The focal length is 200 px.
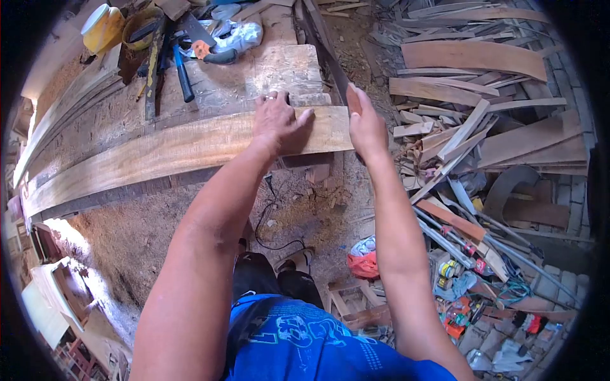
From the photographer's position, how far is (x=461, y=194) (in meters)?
1.16

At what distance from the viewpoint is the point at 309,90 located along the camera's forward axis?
45.6 cm

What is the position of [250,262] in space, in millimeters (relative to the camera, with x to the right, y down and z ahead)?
(-242, 305, 805)

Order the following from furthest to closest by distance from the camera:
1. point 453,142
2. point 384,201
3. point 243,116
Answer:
1. point 453,142
2. point 243,116
3. point 384,201

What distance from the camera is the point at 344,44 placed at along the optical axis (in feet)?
3.70

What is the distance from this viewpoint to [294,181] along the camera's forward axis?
1.20 m

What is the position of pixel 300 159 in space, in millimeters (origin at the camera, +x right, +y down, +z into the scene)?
(-9, -81, 465)

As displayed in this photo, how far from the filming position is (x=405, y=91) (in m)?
1.12

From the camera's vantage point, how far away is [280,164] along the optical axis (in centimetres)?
45.8

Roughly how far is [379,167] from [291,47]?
0.41m

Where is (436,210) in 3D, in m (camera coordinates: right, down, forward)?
(0.885, 0.112, 1.098)

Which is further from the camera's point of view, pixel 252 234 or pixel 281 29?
pixel 252 234

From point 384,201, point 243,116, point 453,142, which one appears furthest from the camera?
point 453,142

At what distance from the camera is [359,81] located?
3.894 ft

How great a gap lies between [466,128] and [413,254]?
4.401 feet

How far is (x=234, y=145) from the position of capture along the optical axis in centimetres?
40.4

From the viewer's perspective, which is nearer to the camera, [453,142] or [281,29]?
[281,29]

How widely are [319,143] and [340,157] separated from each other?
76.7 centimetres

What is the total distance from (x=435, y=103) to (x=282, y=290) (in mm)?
1556

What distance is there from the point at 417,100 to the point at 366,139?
127.0 centimetres

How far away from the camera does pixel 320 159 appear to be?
0.48 m

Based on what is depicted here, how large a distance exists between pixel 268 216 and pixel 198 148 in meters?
0.88

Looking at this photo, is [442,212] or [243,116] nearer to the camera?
[243,116]
